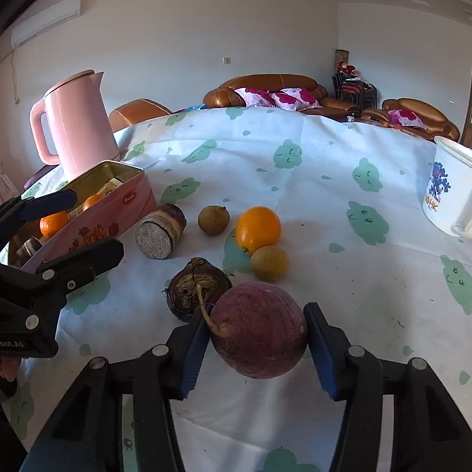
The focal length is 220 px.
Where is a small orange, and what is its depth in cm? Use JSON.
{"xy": [258, 228], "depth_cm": 16.5}
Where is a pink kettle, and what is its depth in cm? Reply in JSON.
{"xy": [81, 131], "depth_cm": 28.0}
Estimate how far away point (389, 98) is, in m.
2.683
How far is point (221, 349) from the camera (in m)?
0.091
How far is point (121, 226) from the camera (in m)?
0.206
